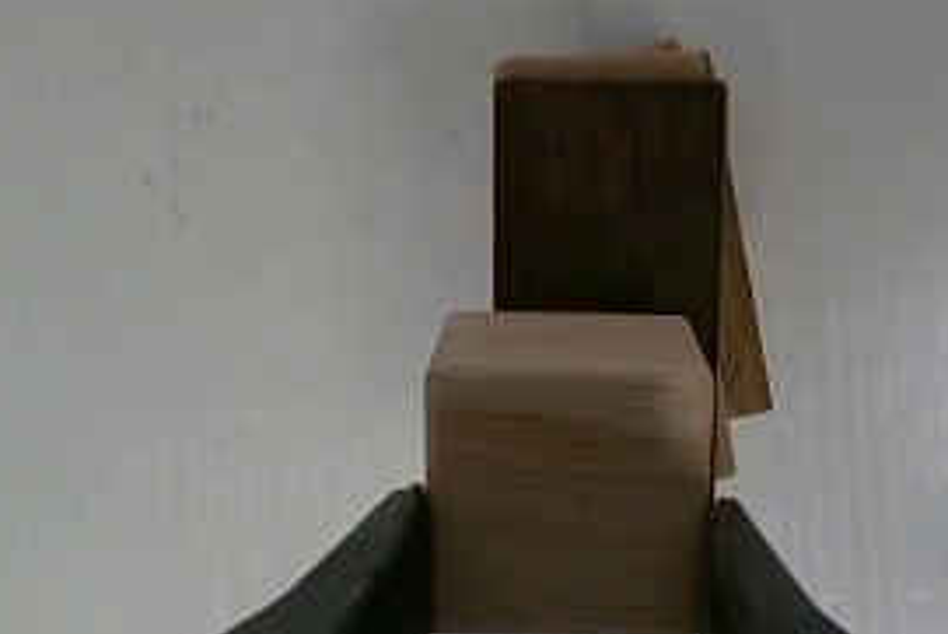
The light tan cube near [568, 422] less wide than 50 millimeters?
Yes
